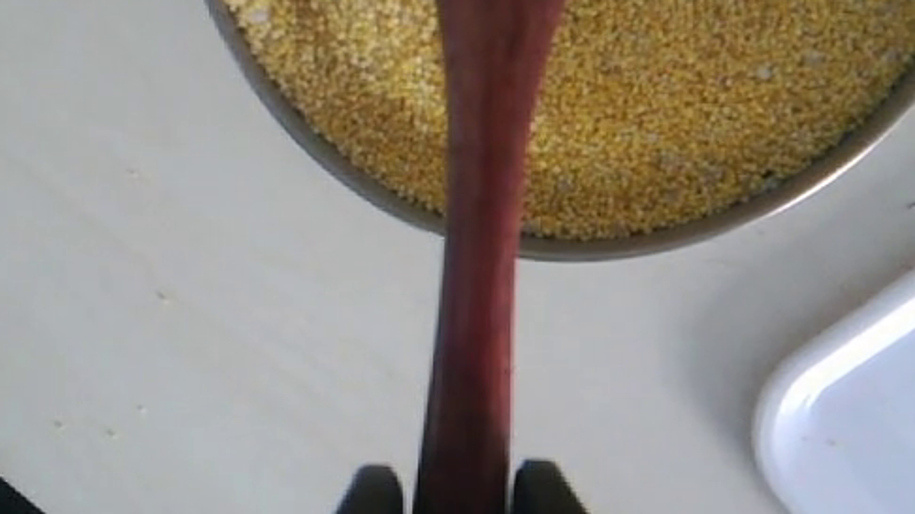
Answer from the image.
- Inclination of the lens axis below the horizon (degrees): 74
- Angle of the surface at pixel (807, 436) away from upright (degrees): 73
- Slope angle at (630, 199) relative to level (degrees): 13
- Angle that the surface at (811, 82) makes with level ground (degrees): 9
